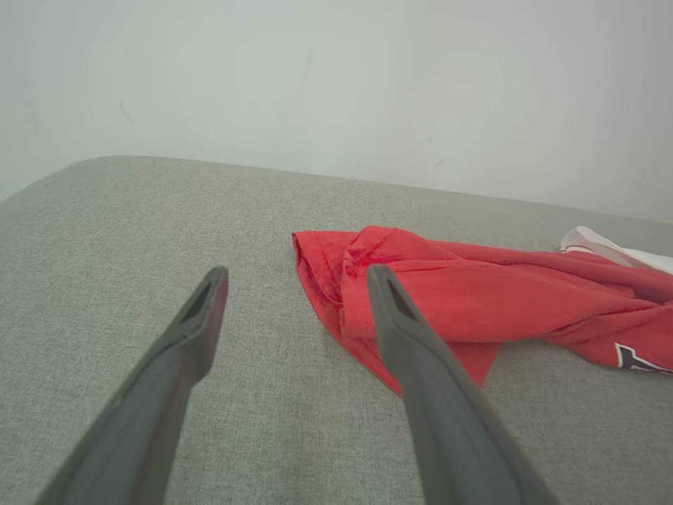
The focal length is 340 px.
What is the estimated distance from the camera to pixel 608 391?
0.790 feet

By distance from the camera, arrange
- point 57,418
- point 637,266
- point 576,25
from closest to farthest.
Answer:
point 57,418 → point 637,266 → point 576,25

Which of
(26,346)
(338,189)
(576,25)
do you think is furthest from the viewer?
(576,25)

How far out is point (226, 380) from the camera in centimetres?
19.1

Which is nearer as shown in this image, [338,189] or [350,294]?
[350,294]

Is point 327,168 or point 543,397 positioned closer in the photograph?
point 543,397

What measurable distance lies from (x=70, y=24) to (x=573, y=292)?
2.517 ft

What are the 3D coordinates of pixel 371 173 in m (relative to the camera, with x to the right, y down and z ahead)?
(0.065, -0.153, 0.678)

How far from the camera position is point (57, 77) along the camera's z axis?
0.542 meters

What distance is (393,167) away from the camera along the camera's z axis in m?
0.678

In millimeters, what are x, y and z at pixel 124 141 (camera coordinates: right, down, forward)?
(-405, -215, 608)

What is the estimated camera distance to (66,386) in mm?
168

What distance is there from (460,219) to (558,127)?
1.321 ft

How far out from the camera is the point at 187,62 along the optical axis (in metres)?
0.556

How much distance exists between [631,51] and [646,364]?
610 millimetres

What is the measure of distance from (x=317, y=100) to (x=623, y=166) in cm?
60.1

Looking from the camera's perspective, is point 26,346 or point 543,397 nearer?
point 26,346

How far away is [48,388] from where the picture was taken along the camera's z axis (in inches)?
6.49

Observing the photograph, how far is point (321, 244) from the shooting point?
0.873ft

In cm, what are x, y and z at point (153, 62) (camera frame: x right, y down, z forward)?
(-31.1, -32.7, 55.0)

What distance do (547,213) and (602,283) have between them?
231 mm

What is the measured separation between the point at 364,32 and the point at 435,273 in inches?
19.48

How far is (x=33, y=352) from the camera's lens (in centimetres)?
17.7
